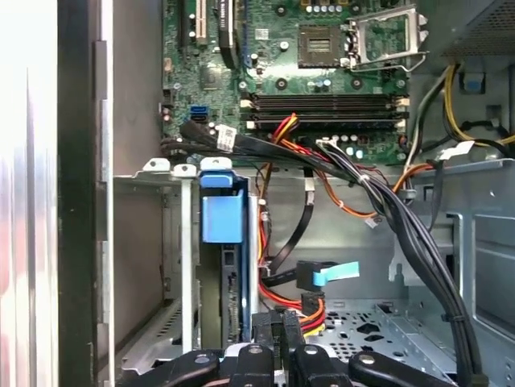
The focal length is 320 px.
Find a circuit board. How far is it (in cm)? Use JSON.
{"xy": [288, 64], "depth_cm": 31.9}
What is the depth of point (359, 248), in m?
0.333
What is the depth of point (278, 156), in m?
0.250
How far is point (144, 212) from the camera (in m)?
0.280
